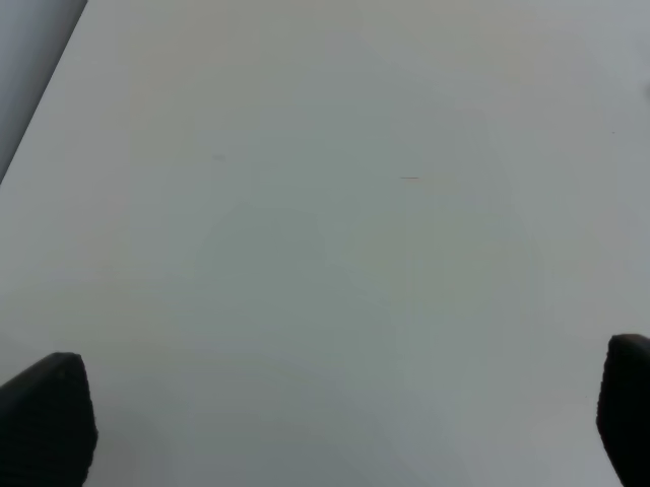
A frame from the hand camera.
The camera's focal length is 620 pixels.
The actual distance between the spot at pixel (523, 205) and the spot at pixel (636, 213) is close to eight centimetres.
Out of the spot at pixel (225, 189) and the spot at pixel (222, 340), the one further from the camera is the spot at pixel (225, 189).
From the lens, the spot at pixel (537, 44) is about fifty-three centimetres away.
Along the camera's viewing axis, the spot at pixel (482, 310) is forty centimetres out.
The estimated depth of the spot at pixel (323, 146) from the camera is forty-six centimetres.
The spot at pixel (636, 213) lies at roughly forty-four centimetres from the camera.
The spot at pixel (523, 205) has a depth from the camera of forty-four centimetres.
